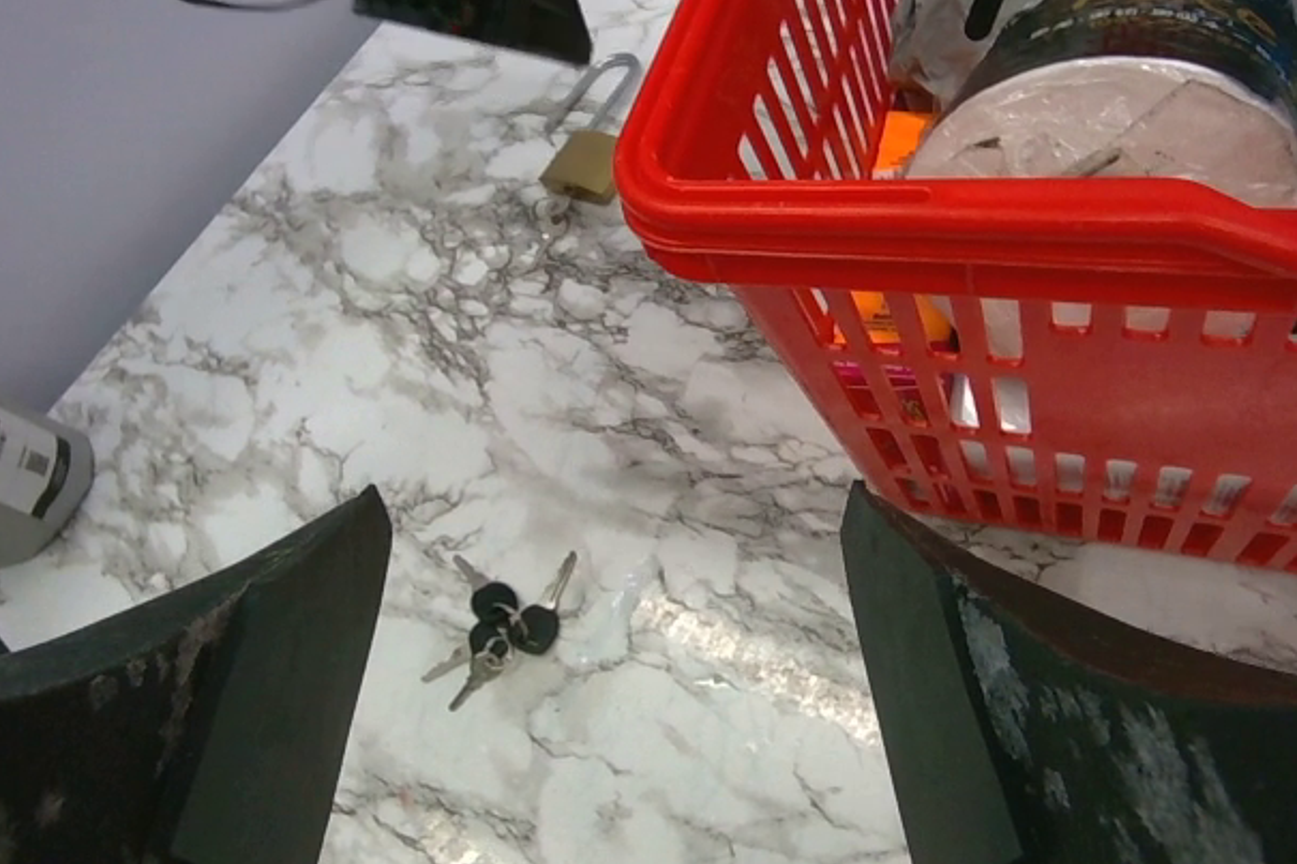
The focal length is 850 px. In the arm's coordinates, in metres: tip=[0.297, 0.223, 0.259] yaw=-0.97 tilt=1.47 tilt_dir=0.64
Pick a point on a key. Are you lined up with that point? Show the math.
Key: pixel (534, 633)
Spot straight below the gripper: (829, 768)
Offset right in the image ≈ -0.133 m
Offset up in the image ≈ 0.070 m
Image right, in the arm's axes = (cos(yaw), sin(yaw)) = (cos(-0.97), sin(-0.97)) = (0.565, -0.825)
Image up, in the arm's axes = (-sin(yaw), cos(yaw)) = (0.825, 0.565)
Move = offset right · image right + offset up · image up = -0.133 · (0.565, -0.825) + 0.070 · (0.825, 0.565) = (-0.017, 0.149) m
New position = tip + move = (0.297, 0.223) + (-0.017, 0.149) = (0.280, 0.372) m
Distance to move = √((-0.017)² + 0.149²) = 0.150 m
Lined up (within 0.02 m)? 0.150 ≥ 0.02, so no
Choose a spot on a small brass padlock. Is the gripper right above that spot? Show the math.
Small brass padlock: pixel (582, 168)
Spot straight below the gripper: (829, 768)
Offset right in the image ≈ -0.108 m
Offset up in the image ≈ 0.368 m
Image right, in the arm's axes = (cos(yaw), sin(yaw)) = (cos(-0.97), sin(-0.97)) = (0.565, -0.825)
Image up, in the arm's axes = (-sin(yaw), cos(yaw)) = (0.825, 0.565)
Move = offset right · image right + offset up · image up = -0.108 · (0.565, -0.825) + 0.368 · (0.825, 0.565) = (0.243, 0.297) m
New position = tip + move = (0.297, 0.223) + (0.243, 0.297) = (0.540, 0.520) m
Distance to move = √(0.243² + 0.297²) = 0.384 m
Lined up (within 0.02 m)? 0.384 ≥ 0.02, so no
